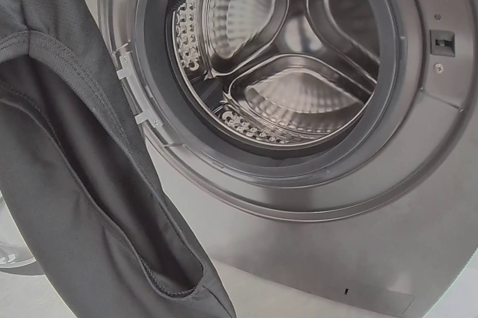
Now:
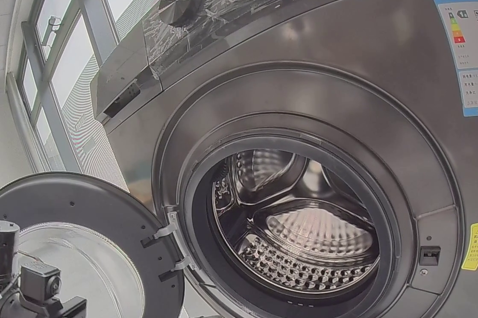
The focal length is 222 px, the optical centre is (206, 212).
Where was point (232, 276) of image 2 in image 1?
[200, 128]
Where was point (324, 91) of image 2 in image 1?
out of view
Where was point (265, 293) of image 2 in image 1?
[241, 148]
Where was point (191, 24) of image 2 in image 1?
out of view
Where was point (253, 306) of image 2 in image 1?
[226, 158]
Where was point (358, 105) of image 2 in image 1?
out of view
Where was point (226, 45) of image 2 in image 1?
out of view
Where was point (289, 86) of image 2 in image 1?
out of view
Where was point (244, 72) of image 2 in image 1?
out of view
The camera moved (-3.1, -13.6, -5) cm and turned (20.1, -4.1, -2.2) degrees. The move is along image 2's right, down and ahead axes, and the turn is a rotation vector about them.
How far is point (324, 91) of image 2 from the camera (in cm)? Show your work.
In image 1: out of view, so can't triangulate
Depth by eye ≈ 17.4 cm
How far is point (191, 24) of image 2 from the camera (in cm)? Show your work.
In image 1: out of view, so can't triangulate
Depth by eye ≈ 20.0 cm
